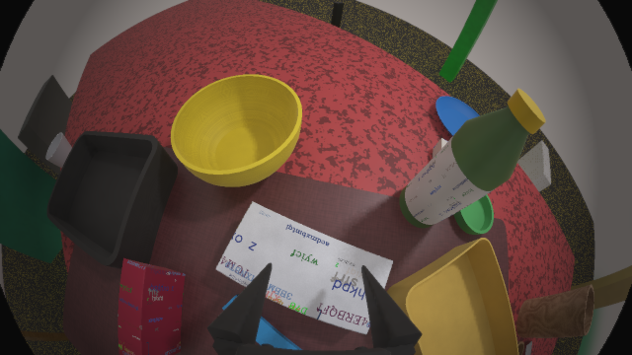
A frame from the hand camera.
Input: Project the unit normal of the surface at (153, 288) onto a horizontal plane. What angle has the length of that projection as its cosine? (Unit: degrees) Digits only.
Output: 0
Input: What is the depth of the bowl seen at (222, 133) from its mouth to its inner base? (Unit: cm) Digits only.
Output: 6.0
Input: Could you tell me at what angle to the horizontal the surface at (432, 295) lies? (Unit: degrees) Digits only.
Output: 0
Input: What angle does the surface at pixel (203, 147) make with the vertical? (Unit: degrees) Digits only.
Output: 42
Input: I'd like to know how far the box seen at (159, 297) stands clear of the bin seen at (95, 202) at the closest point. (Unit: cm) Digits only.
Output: 2.3
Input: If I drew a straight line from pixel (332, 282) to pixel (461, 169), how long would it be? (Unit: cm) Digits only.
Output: 13.4
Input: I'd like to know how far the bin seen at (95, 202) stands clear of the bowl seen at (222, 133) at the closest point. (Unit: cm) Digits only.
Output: 2.6
